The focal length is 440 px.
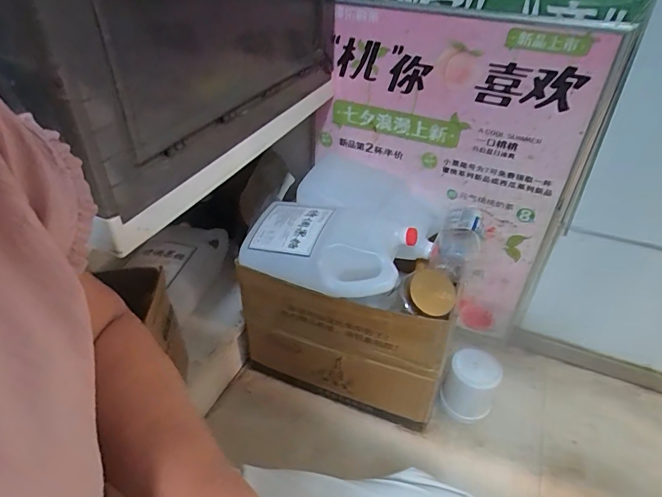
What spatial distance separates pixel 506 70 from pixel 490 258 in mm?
437

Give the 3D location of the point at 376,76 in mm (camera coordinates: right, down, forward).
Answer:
(105, -398, 1007)

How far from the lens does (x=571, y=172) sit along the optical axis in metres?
0.943

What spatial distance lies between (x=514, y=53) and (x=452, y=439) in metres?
0.846

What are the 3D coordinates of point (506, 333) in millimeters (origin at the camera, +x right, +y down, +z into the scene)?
(475, 230, 1177)

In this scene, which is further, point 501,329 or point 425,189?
point 501,329

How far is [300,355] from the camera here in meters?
0.987

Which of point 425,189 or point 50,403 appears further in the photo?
point 425,189

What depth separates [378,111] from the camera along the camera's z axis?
1.008m

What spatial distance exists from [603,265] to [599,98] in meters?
0.434

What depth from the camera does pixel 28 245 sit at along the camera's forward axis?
21.1 centimetres

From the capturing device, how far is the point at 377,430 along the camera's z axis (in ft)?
3.318

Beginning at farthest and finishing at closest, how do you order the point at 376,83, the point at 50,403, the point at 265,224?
the point at 376,83 > the point at 265,224 > the point at 50,403

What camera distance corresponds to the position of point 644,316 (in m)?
1.167

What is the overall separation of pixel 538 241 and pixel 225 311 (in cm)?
76.1

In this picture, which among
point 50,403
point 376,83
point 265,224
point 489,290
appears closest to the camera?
point 50,403

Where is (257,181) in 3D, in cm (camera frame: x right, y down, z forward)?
(-19.7, -17.8, 116.2)

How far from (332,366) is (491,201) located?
0.525 m

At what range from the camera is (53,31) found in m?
0.406

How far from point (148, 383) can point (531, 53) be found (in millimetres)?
948

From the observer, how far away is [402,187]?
1087 millimetres

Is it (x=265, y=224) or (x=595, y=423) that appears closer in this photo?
(x=265, y=224)

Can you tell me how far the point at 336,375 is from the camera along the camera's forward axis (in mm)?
974
